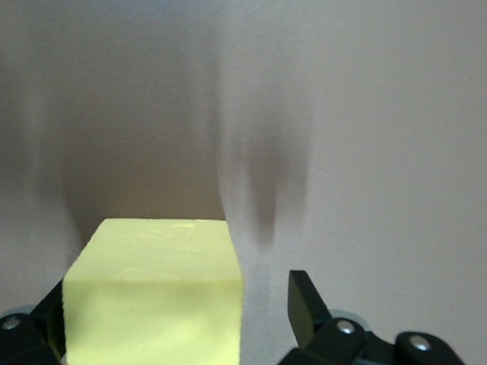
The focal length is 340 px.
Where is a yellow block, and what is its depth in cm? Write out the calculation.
Location: (153, 287)
Endpoints: (63, 291), (242, 291)
Apparent size = 242 - 63 = 179 px
Physical size: about 5.8 cm
Depth = focal length * physical size / apparent size = 340 * 5.8 / 179 = 11.0 cm
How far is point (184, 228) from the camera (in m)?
0.154
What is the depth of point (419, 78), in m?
0.165
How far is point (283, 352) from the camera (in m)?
0.186
